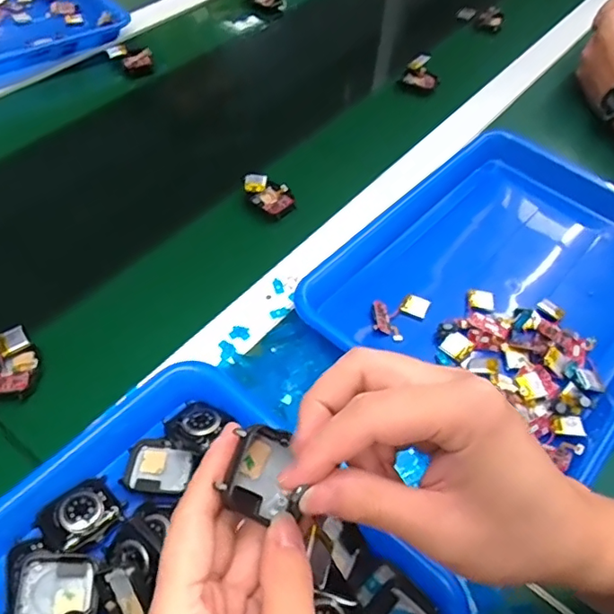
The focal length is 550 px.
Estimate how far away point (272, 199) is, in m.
0.534
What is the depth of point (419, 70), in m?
0.674
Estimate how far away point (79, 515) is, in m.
0.331
